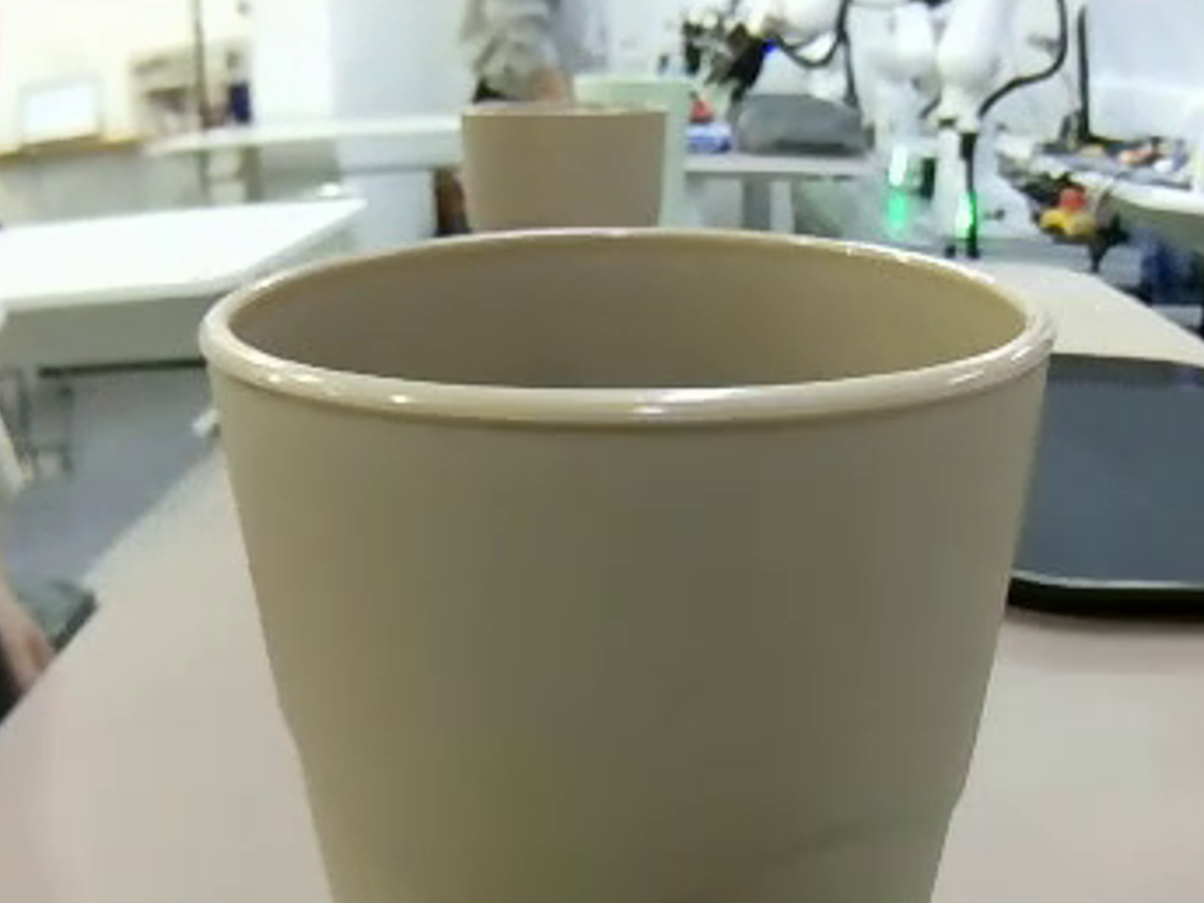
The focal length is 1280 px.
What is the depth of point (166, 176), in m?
3.904
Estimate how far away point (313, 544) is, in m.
0.108
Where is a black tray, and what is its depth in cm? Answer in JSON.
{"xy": [1195, 495], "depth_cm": 53.4}
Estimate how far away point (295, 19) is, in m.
3.593
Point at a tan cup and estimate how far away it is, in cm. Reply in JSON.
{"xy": [547, 166], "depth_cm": 47.2}
